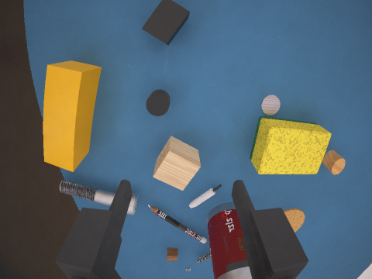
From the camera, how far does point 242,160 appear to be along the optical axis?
0.254 metres

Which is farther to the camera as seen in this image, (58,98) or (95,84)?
(95,84)

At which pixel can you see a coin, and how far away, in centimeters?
(270, 104), 22.1 centimeters

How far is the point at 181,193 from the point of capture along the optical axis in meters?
0.274

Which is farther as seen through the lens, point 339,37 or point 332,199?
point 332,199

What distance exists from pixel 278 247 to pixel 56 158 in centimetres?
22.0

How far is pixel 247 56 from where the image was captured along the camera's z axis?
199 millimetres

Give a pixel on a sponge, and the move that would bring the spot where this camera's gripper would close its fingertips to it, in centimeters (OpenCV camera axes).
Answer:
(288, 147), offset (11.8, -2.3, 8.2)

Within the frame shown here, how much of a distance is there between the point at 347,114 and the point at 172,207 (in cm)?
29.7

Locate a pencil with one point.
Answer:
(178, 224)

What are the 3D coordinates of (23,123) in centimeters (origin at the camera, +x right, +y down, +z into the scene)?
(-53.7, -5.5, 51.1)

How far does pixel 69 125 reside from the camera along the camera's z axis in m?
0.175

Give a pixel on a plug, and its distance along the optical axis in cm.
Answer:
(204, 197), 26.6 cm

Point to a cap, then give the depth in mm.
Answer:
[158, 102], 196 mm

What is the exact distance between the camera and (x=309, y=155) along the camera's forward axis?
8.32 inches

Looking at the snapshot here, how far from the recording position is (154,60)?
19.9 cm

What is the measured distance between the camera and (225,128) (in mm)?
234

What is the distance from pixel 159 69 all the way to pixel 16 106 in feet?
1.910

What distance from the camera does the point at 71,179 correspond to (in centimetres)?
26.2

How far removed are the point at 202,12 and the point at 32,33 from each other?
0.680 ft

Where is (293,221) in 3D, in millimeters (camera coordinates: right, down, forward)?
(195, 149, 309)

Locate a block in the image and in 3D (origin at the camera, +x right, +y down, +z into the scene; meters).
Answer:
[165,21], at (-0.017, -0.102, 0.152)
